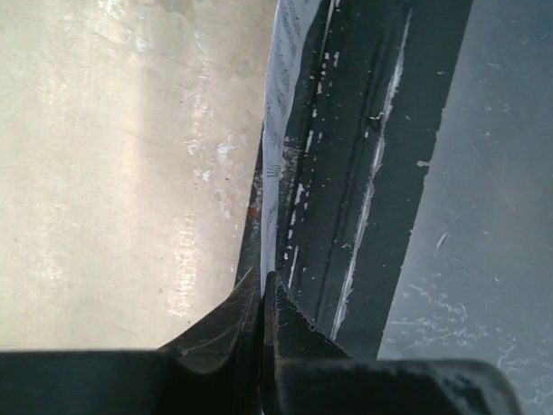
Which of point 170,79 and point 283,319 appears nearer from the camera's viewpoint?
point 283,319

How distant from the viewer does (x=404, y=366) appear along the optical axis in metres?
0.032

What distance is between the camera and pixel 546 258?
0.372 m

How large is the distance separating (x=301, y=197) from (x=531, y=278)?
245 mm

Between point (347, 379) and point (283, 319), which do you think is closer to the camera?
point (347, 379)

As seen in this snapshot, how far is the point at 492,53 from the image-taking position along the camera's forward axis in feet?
1.070

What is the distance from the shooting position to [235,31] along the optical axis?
0.310 metres

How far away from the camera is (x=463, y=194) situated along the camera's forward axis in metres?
0.350

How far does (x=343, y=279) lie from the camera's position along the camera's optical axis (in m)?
0.357

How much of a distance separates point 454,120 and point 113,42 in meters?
0.287

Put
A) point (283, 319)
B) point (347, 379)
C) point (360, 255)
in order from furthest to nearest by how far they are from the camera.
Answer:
point (360, 255)
point (283, 319)
point (347, 379)

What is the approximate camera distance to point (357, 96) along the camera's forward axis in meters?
0.326

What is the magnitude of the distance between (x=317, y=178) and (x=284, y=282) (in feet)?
0.323

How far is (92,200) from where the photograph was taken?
1.069 ft

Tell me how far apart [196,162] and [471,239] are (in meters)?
0.261

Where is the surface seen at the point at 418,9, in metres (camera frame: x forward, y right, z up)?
(0.314, 0.116, 0.161)

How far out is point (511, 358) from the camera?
392mm

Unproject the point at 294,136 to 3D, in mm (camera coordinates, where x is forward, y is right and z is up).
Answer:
(332, 16, 60)

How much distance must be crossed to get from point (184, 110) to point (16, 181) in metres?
0.146

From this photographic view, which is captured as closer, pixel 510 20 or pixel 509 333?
pixel 510 20

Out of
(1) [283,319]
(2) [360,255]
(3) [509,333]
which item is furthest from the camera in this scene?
(3) [509,333]

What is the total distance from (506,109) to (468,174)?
6.5 centimetres

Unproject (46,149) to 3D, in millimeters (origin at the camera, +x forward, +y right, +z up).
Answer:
(314, -183, 46)
